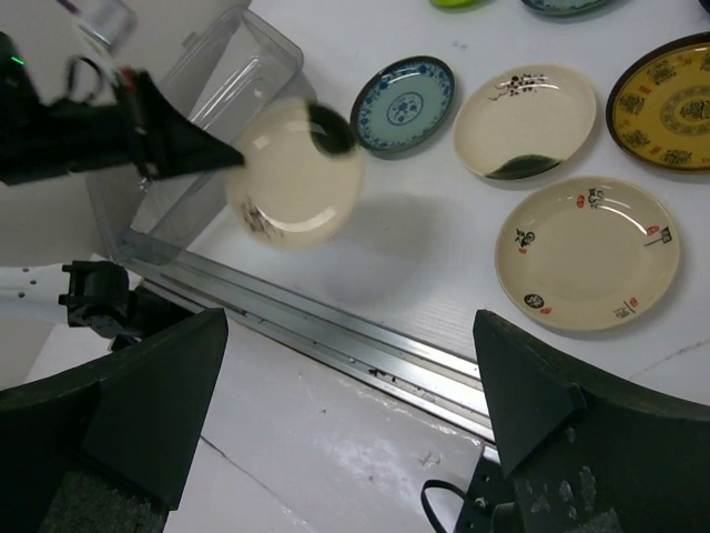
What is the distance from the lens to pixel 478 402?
406 mm

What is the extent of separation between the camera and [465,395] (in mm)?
414

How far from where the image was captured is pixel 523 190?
1.506 feet

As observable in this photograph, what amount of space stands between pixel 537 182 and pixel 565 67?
0.142 metres

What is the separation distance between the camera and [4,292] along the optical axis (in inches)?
19.76

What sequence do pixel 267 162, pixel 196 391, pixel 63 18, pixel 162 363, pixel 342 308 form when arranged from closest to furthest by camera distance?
pixel 162 363 < pixel 196 391 < pixel 267 162 < pixel 342 308 < pixel 63 18

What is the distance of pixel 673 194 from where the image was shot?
1.266 ft

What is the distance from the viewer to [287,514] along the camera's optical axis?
45.5 cm

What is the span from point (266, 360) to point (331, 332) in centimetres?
9.3

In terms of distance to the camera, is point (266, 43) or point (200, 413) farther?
point (266, 43)

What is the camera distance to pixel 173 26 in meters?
0.866

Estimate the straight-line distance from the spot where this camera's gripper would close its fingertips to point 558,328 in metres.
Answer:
0.299

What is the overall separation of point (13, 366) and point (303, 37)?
79.1 cm

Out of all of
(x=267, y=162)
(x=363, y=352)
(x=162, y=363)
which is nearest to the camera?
(x=162, y=363)

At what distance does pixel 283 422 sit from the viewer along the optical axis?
495 mm

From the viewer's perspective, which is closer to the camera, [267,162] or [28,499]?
[28,499]

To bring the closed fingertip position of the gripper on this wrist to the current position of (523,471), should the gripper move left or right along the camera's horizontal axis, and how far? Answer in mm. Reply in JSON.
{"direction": "right", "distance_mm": 44}

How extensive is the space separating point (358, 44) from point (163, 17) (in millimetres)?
443

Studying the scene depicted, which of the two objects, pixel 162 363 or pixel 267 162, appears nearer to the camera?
pixel 162 363

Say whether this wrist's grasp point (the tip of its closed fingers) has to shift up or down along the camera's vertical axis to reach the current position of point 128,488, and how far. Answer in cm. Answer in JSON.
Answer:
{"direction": "down", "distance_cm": 2.8}

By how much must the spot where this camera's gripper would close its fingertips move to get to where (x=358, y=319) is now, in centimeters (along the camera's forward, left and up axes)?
(35.3, 0.1, -4.5)

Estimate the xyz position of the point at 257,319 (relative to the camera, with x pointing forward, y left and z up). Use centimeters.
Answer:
(58.1, 14.2, -7.4)

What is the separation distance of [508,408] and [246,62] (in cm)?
85.2

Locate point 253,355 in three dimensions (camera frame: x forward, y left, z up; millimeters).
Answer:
(550, 141, -117)

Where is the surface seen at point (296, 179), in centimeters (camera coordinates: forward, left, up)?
(43.5, 6.8, 8.4)

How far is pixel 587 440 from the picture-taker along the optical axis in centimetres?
7.3
